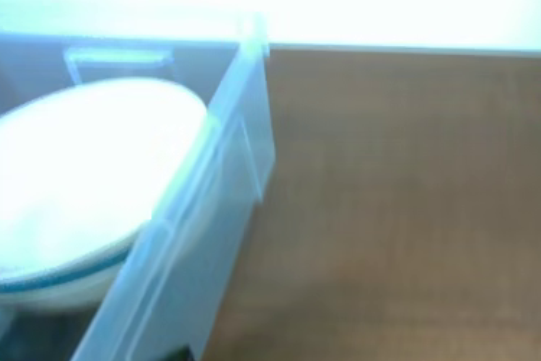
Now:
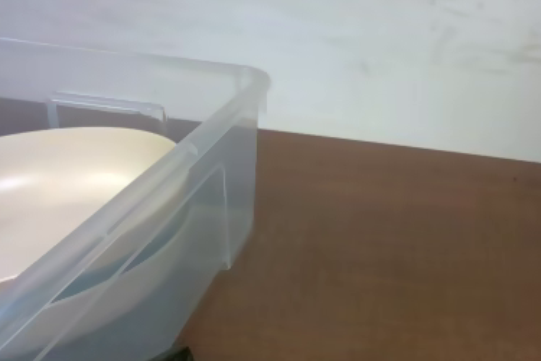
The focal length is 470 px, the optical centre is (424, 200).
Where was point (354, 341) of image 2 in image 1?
[377, 256]
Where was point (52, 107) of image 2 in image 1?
[72, 67]
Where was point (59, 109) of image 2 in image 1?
[79, 67]
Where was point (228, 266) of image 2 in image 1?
[260, 198]
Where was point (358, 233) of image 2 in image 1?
[371, 151]
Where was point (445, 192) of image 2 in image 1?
[450, 97]
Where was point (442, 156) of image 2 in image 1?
[446, 55]
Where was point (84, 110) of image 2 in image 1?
[101, 64]
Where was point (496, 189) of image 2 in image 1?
[501, 89]
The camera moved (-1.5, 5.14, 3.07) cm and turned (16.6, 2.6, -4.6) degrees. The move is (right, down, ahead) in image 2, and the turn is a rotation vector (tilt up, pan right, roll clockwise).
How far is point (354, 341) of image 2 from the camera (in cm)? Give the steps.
In image 1: (377, 256)
Lens distortion: small
With the camera's turn undone = (377, 256) rotated by (-16.6, -2.6, 4.6) degrees = (340, 399)
Shift in y = 399 - 341 = 58 px
Pixels from centre = 399 - 200 = 199 px
Depth = (focal length * move down - pixels from centre * move ahead) / shift = (470 * 5.14 - 199 * 3.07) / 58 = (2415.8 - 610.93) / 58 = 1804.87 / 58 = 31.1 cm
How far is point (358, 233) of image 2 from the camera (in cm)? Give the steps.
In image 1: (371, 151)
Lens distortion: small
With the camera's turn undone = (371, 151) rotated by (-16.6, -2.6, 4.6) degrees = (347, 283)
Shift in y = 283 - 233 = 50 px
Pixels from centre = 283 - 200 = 83 px
Depth = (focal length * move down - pixels from centre * move ahead) / shift = (470 * 5.14 - 83 * 3.07) / 50 = (2415.8 - 254.81) / 50 = 2160.99 / 50 = 43.2 cm
